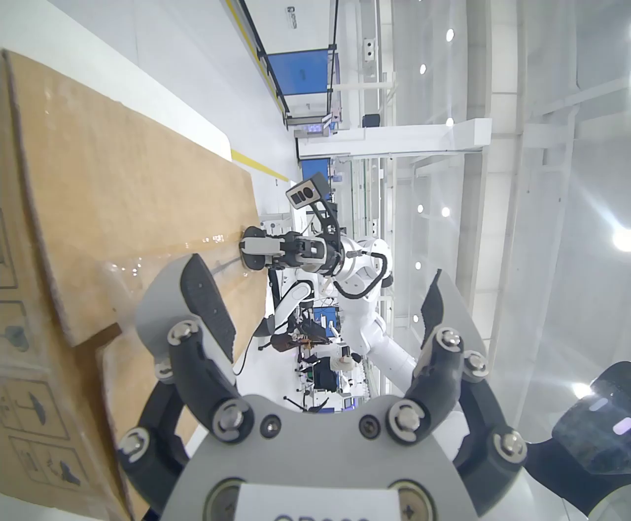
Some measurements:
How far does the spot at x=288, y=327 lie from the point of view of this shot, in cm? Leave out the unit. 283.5
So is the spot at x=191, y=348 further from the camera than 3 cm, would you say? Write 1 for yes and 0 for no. 1
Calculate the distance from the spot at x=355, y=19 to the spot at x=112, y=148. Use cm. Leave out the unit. 690.5
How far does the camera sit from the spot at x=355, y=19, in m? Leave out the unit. 4.717
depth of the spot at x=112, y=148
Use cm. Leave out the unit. 11.7
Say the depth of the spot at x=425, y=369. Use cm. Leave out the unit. 7.4
